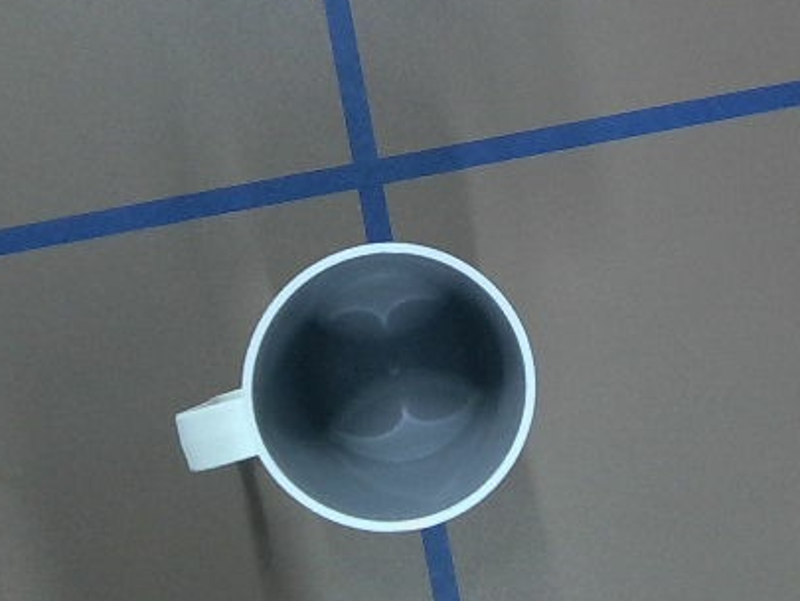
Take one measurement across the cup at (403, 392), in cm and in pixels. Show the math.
True size ≈ 8.4 cm
Endpoints: (252, 336), (526, 438)
Size in pixels = √((526 - 252)² + (438 - 336)²) = 292 px
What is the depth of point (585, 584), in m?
0.360
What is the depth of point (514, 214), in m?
0.362
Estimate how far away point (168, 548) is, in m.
0.357
